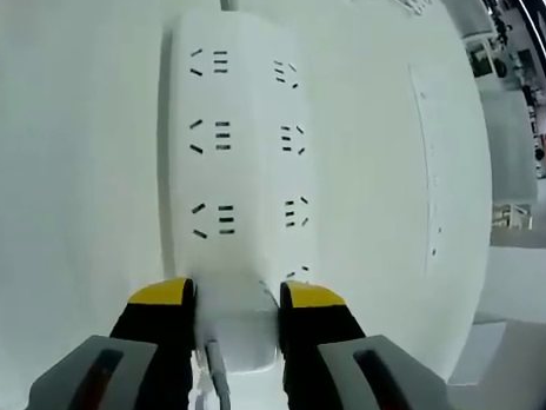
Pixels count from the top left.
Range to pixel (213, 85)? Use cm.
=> 12.5 cm.
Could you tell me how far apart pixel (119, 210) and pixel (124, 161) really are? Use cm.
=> 2.9 cm.
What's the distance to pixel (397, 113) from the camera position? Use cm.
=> 26.0 cm.
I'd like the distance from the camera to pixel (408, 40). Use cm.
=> 30.0 cm.
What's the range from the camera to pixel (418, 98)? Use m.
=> 0.294 m.
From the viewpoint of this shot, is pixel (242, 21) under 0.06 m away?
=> No.
